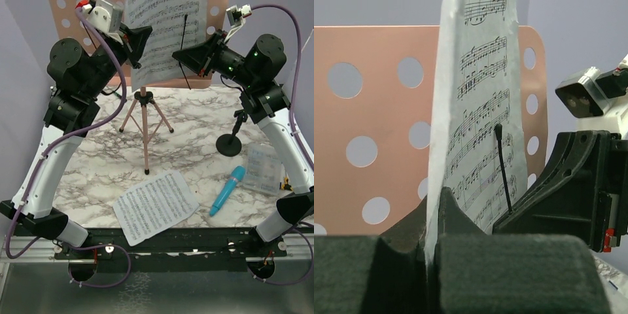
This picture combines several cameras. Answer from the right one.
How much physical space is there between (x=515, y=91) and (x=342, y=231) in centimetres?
17.1

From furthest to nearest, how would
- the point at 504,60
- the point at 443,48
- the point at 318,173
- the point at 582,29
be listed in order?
the point at 582,29 → the point at 504,60 → the point at 318,173 → the point at 443,48

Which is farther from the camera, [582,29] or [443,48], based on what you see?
[582,29]

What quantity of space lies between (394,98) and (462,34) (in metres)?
0.07

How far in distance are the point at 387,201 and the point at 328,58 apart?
9.9cm

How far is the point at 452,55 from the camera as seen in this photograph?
108mm

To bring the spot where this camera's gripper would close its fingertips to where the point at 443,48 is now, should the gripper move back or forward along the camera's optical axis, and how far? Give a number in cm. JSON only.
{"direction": "back", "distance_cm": 4.1}

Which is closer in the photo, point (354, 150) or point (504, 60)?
point (354, 150)

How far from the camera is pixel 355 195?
0.17m

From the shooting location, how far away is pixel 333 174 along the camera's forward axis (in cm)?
15.4

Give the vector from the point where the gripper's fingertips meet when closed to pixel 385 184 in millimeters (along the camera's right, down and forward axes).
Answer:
(-43, -2, 29)

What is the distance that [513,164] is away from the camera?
0.24 metres

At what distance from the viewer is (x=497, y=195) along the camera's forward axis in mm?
223

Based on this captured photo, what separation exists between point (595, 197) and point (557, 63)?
2.252ft

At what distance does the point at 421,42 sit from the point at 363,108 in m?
0.06

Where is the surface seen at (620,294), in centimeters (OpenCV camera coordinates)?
(39.3, 36.2, 69.4)

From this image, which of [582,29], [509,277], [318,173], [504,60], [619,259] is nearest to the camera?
[509,277]

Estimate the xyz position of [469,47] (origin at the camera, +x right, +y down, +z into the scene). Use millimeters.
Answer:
(-1, -56, 131)

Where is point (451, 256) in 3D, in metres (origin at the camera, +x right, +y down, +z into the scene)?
(-0.002, 0.012, 0.031)

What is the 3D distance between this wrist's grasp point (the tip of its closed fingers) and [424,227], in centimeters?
6.2

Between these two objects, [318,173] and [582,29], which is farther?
[582,29]

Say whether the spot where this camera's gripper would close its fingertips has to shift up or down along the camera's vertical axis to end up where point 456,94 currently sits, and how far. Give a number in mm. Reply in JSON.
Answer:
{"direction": "up", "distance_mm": 52}

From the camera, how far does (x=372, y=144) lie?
168 mm

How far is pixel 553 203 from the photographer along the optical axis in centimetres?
22.7

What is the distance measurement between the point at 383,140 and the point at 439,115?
0.08 metres

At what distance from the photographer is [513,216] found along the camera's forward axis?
0.740 ft

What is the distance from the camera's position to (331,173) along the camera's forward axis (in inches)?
6.03
